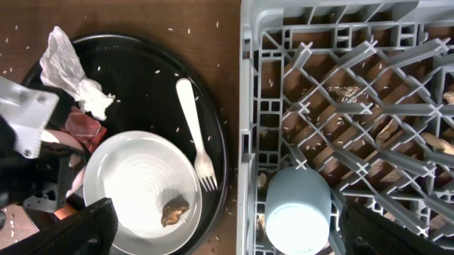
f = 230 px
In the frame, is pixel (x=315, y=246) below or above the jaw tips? Below
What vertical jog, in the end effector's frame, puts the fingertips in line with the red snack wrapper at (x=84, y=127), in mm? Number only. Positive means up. -75
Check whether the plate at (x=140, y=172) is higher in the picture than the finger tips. Yes
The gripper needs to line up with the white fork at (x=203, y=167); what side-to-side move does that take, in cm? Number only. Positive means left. 3.0
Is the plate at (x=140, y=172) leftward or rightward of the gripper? left
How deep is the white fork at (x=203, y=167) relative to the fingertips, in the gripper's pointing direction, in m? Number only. 0.189
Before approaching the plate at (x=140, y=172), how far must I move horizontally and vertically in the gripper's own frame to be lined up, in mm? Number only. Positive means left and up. (128, -134)
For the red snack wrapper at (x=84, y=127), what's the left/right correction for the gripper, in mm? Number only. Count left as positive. 217
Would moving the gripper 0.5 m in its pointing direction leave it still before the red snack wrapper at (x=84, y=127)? No
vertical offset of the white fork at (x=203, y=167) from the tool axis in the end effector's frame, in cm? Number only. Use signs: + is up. -10.8
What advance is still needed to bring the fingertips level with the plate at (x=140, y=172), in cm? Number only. 21.2
